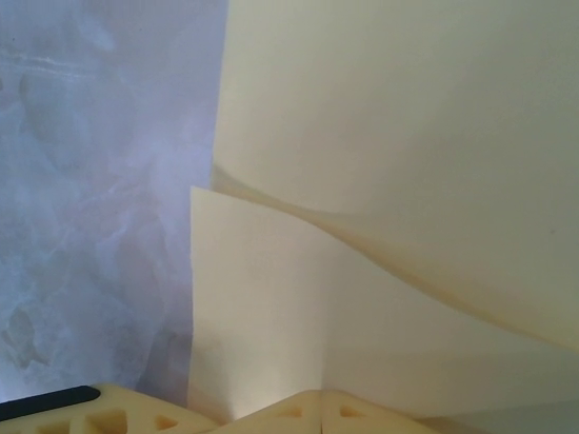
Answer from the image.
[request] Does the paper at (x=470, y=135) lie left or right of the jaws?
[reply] right
